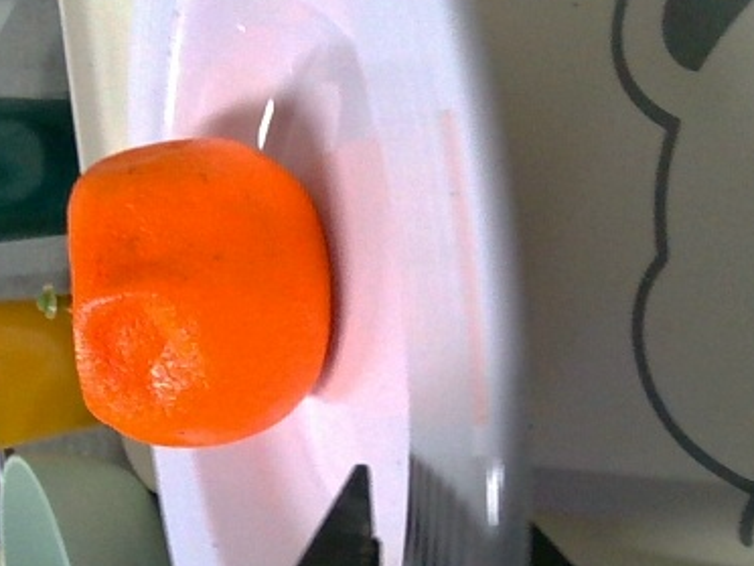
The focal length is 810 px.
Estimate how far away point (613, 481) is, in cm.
14.4
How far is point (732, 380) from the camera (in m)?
0.122
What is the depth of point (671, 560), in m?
0.134
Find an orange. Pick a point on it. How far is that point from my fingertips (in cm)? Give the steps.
Where the fingertips would meet: at (394, 485), depth ≈ 10.0 cm
Orange: at (197, 242), depth ≈ 16.2 cm
Ahead = object depth - fingertip depth = 16.2 - 10.0 = 6.2 cm
Right of the fingertips ≈ -3.5 cm
Down from the fingertips ≈ -3.5 cm
Distance = √(ahead² + right² + down²) = √(6.2² + (-3.5)² + (-3.5)²) = 7.9 cm
